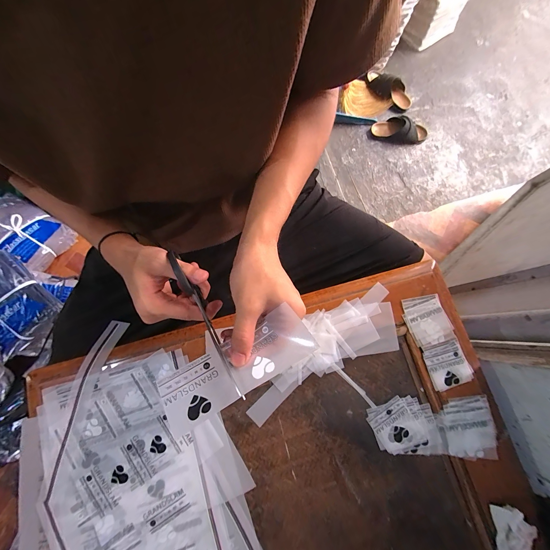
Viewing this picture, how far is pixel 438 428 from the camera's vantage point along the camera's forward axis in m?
0.35

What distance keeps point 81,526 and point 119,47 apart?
1.721 ft

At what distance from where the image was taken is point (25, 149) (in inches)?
8.32

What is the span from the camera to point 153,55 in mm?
207

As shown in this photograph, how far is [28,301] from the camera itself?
746mm

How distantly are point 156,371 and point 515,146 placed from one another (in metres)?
1.69

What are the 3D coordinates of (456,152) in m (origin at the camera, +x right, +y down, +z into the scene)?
(0.861, -0.579, 1.189)

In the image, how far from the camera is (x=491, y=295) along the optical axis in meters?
0.54

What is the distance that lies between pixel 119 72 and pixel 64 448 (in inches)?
17.28

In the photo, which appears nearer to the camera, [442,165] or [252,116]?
[252,116]

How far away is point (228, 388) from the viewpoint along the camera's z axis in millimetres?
246

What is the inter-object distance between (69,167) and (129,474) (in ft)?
1.23

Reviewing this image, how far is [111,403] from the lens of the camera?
13.68 inches

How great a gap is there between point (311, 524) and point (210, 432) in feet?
0.66

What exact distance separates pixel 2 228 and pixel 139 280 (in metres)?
0.99

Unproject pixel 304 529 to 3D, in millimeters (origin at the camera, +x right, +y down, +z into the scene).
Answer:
(42, 365, 359)

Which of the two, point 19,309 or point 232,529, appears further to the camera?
point 19,309

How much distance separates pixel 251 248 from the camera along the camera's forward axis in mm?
264

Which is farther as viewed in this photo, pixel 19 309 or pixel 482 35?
pixel 482 35

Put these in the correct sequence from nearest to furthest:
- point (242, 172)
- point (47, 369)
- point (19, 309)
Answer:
point (242, 172) → point (47, 369) → point (19, 309)

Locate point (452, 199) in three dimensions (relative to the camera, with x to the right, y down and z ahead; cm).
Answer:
(78.4, -33.3, 111.1)

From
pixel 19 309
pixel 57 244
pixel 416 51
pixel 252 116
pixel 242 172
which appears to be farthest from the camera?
pixel 416 51

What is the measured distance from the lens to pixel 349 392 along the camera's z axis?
1.279 ft
